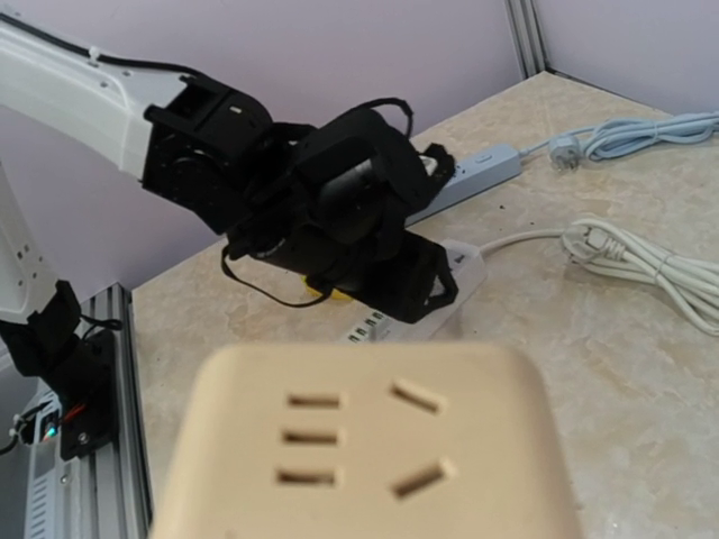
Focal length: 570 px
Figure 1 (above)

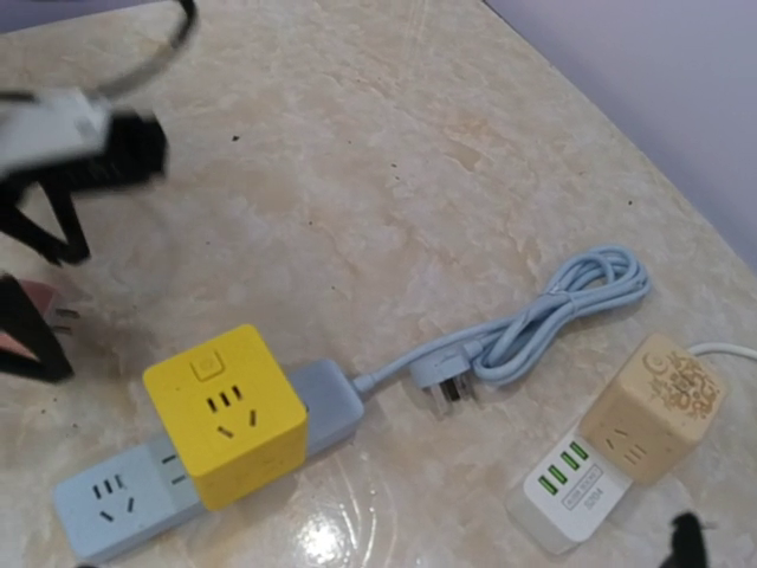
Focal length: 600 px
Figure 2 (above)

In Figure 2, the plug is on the right.
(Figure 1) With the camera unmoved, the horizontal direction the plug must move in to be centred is left.
